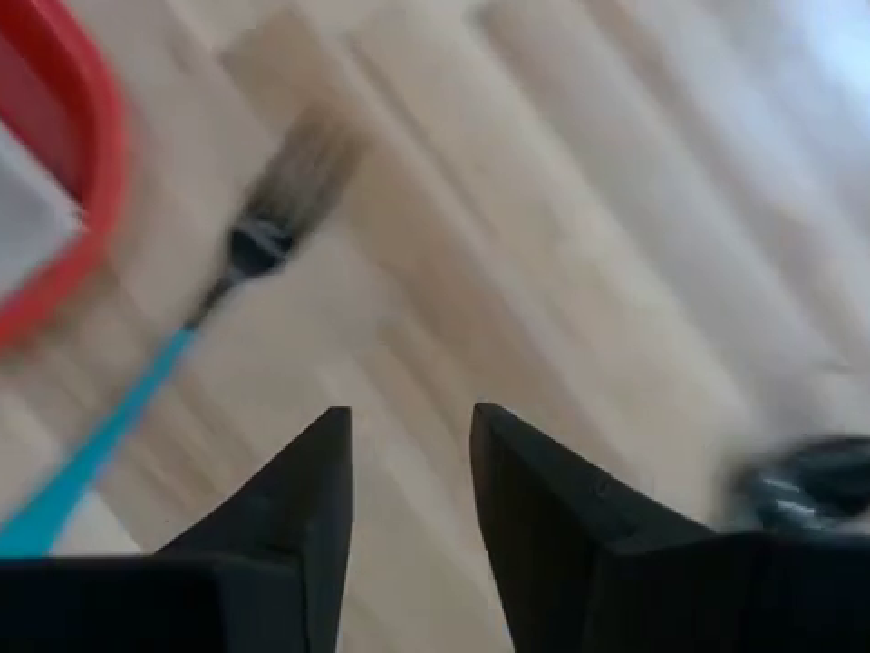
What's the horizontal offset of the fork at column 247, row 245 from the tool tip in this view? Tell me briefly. Probably 50 mm left.
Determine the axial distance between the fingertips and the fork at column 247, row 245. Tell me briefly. 123 mm ahead.
